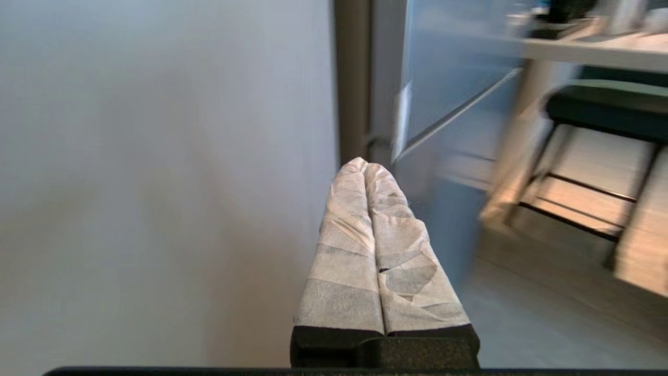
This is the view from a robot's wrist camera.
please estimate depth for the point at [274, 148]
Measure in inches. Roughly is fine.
Depth: 17 inches.
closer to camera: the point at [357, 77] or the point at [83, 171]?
The point at [83, 171], by the look of it.
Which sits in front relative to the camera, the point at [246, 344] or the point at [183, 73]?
The point at [183, 73] is in front.
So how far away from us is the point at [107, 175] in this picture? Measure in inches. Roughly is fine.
It's about 11 inches away.
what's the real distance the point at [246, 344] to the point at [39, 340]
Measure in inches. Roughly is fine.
Around 11 inches, point to point.
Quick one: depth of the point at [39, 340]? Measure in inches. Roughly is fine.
11 inches, roughly.
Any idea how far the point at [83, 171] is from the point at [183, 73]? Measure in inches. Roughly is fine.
Estimated: 5 inches.
